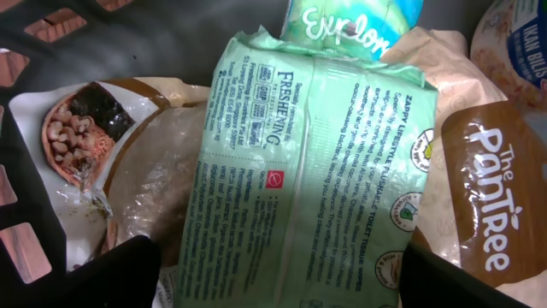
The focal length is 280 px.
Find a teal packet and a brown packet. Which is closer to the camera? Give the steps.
Teal packet: at (310, 178), depth ≈ 7.8 cm
Brown packet: at (481, 228), depth ≈ 10.1 cm
Comparison: 7.8 < 10.1
Closer: teal packet
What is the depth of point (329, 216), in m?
0.080
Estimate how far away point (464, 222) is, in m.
0.101
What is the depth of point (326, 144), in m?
0.077
